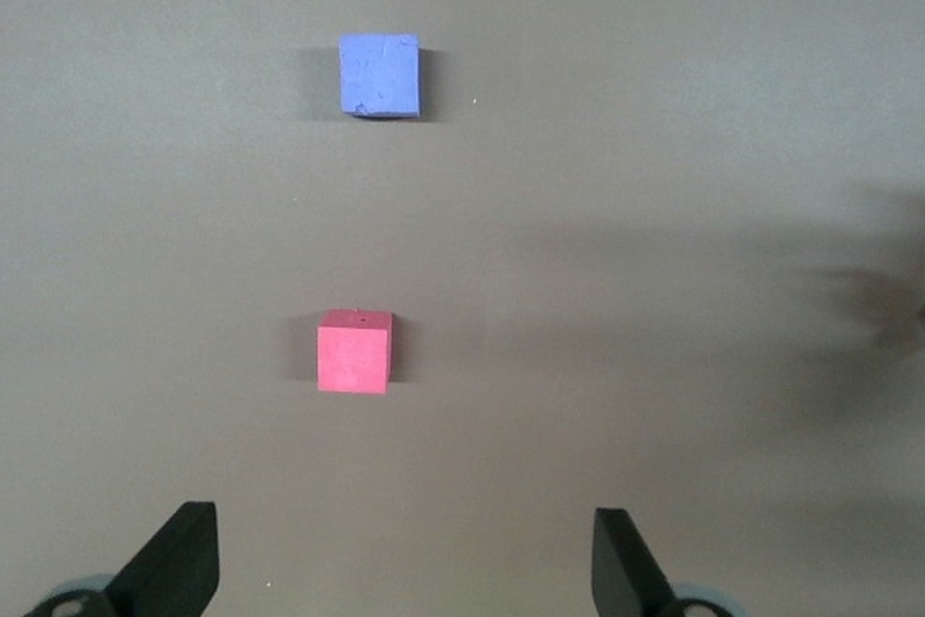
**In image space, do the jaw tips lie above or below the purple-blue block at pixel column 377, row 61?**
In the image, the jaw tips are below the purple-blue block at pixel column 377, row 61.

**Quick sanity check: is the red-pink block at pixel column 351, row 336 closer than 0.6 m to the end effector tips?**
yep

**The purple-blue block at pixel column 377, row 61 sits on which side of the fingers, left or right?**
I'd say left.

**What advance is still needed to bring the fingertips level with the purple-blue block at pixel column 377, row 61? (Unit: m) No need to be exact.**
0.36 m more.

